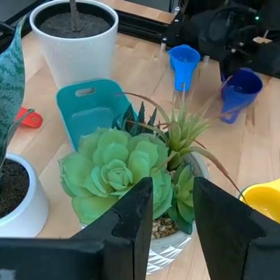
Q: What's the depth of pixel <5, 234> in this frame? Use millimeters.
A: 272 mm.
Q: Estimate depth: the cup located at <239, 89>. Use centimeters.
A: 46.7 cm.
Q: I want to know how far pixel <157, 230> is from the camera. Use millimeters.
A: 216 mm.
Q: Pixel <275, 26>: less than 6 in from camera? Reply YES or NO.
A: NO.
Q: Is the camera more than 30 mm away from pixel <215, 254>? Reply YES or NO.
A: YES.
